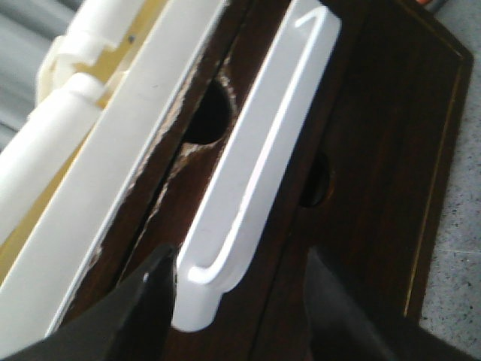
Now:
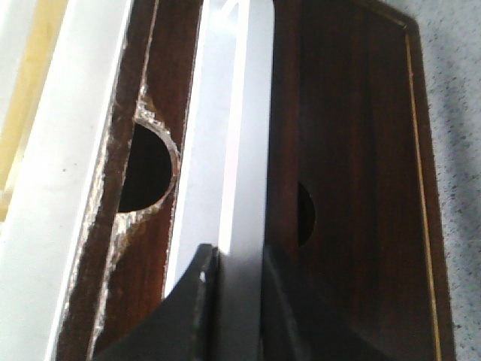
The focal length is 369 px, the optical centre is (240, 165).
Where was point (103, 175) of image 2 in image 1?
[183, 98]
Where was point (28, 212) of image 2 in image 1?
[122, 109]
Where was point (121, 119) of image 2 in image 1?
[208, 61]
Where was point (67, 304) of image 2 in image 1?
[132, 185]
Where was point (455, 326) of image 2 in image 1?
[422, 318]
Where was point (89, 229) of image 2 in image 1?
[162, 135]
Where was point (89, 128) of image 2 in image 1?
[181, 60]
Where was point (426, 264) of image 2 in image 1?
[413, 259]
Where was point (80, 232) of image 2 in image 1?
[155, 136]
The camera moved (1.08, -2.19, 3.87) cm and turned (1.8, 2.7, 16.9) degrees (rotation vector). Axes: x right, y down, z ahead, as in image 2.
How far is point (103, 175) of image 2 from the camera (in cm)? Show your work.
Same point in image 1: (183, 98)
Lens distortion: small
Corrected for the turn = (183, 98) rotated by (-1.8, -2.7, -16.9) degrees = (150, 131)
Disparity in x = 150 - 103 = 47 px
Pixels from centre = 150 - 240 = -90 px
Depth = (focal length * move right - pixels from centre * move ahead) / disparity = (369 * 1.08 - (-90) * 3.87) / 47 = (398.52 - (-348.3)) / 47 = 746.82 / 47 = 15.9 cm
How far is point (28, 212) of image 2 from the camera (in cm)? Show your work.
Same point in image 1: (122, 109)
Lens distortion: small
Corrected for the turn = (122, 109) rotated by (-1.8, -2.7, -16.9) degrees = (93, 160)
Disparity in x = 93 - 28 = 65 px
Pixels from centre = 93 - 240 = -147 px
Depth = (focal length * move right - pixels from centre * move ahead) / disparity = (369 * 1.08 - (-147) * 3.87) / 65 = (398.52 - (-568.89)) / 65 = 967.41 / 65 = 14.9 cm
